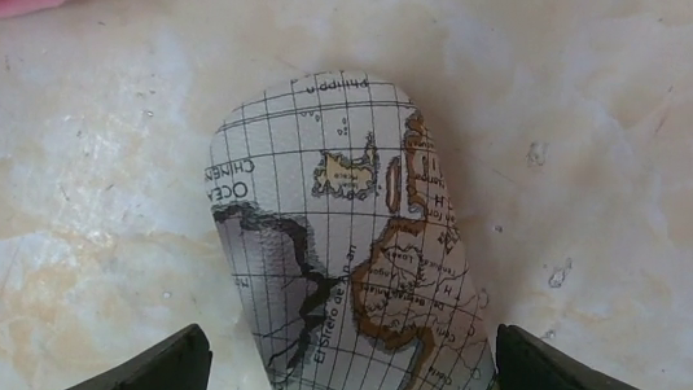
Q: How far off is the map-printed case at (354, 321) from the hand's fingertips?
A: 0.025 m
